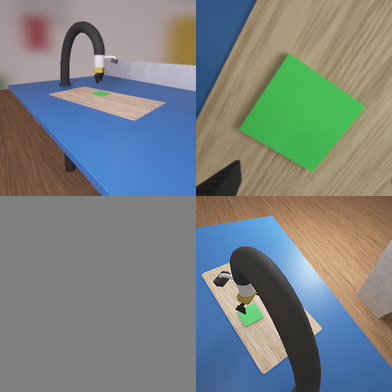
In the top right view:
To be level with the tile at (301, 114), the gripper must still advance seven centimetres.
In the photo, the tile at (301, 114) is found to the left of the gripper.
